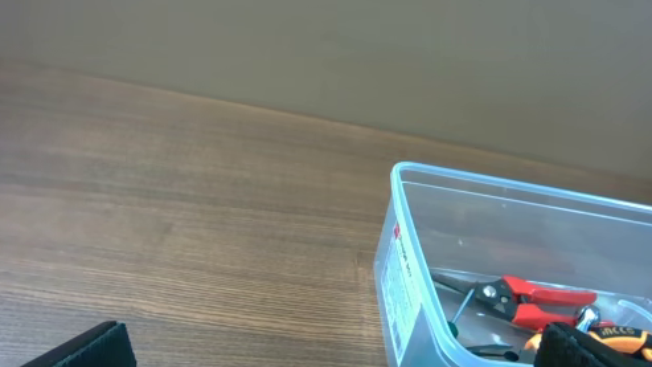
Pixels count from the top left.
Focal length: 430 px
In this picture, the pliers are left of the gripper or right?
right
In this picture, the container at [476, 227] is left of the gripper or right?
right
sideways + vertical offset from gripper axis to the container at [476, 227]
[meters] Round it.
right 0.12 / down 0.12
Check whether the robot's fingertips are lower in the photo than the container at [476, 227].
yes
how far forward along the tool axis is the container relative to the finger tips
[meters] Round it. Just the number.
0.25
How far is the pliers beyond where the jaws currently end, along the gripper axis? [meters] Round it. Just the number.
0.22
